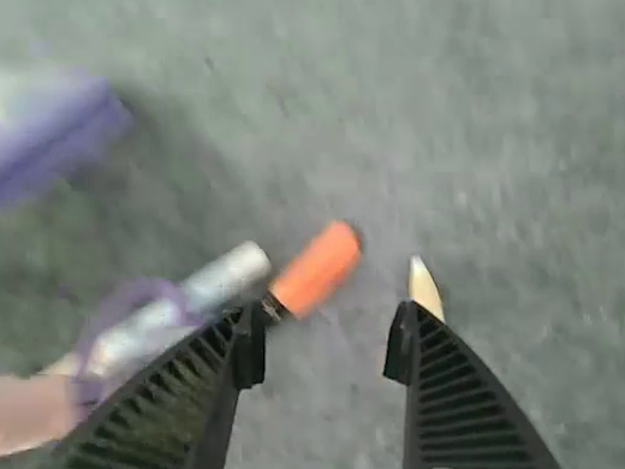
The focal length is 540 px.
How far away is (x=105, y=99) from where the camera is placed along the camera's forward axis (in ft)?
0.812

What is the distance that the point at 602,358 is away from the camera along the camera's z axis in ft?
0.680

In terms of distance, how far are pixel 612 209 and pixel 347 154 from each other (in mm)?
110

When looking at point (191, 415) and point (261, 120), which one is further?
point (261, 120)

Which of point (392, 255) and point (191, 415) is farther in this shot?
point (392, 255)

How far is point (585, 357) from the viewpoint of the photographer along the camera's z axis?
208 mm

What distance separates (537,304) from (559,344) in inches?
0.65

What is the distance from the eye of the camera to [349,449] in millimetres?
206

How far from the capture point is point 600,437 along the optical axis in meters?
0.201

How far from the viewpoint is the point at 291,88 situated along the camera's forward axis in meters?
0.247

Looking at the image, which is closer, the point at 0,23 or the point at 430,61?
the point at 430,61

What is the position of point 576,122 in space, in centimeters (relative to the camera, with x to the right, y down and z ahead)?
(11.3, -4.8, 23.2)

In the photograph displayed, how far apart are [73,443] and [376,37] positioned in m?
0.218

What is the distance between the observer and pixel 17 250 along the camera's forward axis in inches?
9.33

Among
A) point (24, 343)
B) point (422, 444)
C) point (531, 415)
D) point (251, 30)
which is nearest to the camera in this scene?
point (422, 444)

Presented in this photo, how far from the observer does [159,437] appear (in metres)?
0.087

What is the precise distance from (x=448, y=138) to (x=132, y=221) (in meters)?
0.142

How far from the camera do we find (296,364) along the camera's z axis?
21.5cm

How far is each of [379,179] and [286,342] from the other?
3.10 inches

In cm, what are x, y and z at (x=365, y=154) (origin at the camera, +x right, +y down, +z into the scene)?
(2.3, -3.5, 23.6)

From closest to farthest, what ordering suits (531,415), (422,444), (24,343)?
(422,444), (531,415), (24,343)

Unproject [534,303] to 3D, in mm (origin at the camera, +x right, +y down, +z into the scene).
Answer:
(87, 27, 214)

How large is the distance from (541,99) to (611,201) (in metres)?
0.052
